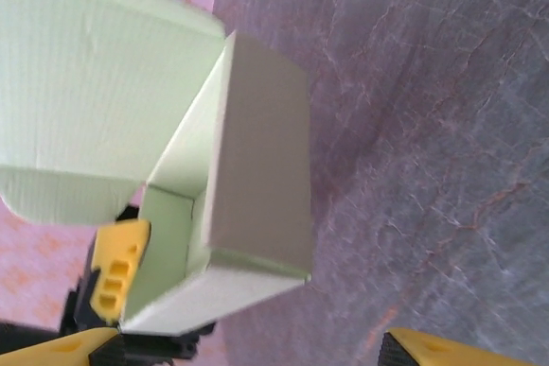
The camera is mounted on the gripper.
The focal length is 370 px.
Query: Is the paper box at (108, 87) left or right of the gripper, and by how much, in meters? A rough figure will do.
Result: 0.07 m to the left.
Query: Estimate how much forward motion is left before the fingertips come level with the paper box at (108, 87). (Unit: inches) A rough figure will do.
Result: 5 in.
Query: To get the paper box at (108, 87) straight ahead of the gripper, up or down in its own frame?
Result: Up.
